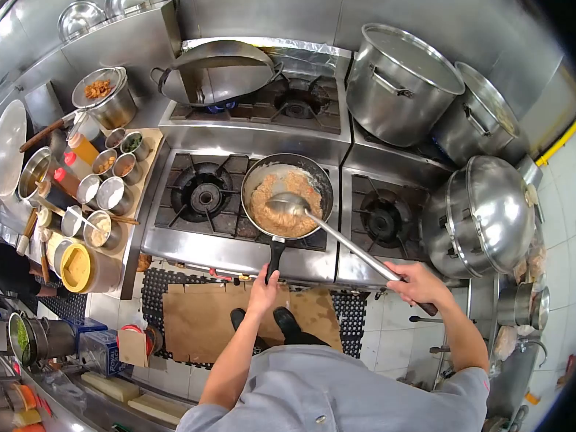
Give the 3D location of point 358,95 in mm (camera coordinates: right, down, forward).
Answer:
(242, -389, 641)

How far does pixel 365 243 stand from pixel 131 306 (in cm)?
143.8

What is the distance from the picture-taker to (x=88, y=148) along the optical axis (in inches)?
22.95

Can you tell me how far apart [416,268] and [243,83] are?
1.069m

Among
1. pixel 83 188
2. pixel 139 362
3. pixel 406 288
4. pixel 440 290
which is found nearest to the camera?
pixel 440 290

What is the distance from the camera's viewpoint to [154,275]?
1.245 meters

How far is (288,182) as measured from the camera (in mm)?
769

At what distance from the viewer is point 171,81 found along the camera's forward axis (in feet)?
2.391

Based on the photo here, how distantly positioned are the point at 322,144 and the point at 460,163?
0.636 metres

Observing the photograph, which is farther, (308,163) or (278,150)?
(278,150)

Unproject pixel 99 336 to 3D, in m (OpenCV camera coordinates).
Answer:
(-1.076, 0.716, 0.833)

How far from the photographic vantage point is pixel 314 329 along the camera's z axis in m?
1.273

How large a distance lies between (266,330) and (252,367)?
30.59 inches

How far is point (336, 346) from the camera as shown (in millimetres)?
1245

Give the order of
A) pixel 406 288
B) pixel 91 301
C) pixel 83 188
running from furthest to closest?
pixel 91 301
pixel 83 188
pixel 406 288

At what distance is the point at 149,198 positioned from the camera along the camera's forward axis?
0.736 m

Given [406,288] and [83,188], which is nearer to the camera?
[406,288]

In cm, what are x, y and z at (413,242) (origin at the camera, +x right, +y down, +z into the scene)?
(50.1, 10.2, 79.5)

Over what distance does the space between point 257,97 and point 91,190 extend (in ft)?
2.340

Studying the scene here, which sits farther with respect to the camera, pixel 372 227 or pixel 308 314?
pixel 308 314

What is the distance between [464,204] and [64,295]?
2458 millimetres

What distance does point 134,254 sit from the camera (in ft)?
2.040

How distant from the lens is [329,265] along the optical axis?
2.397 feet
